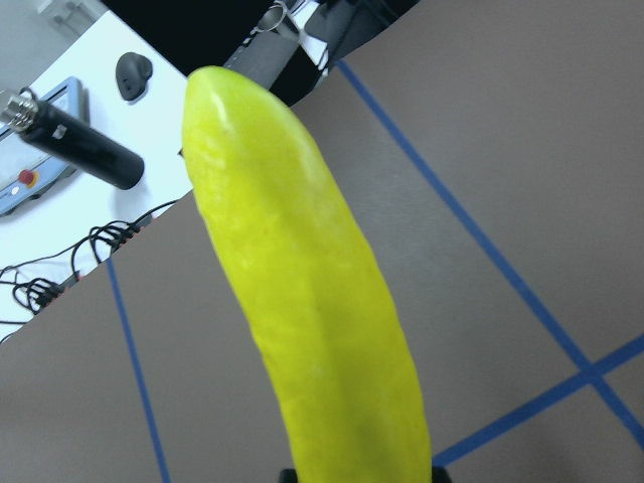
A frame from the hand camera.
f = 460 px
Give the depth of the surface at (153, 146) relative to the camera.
81.7 cm
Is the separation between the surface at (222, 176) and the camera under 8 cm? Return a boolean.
false
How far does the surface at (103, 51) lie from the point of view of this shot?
99.1 cm
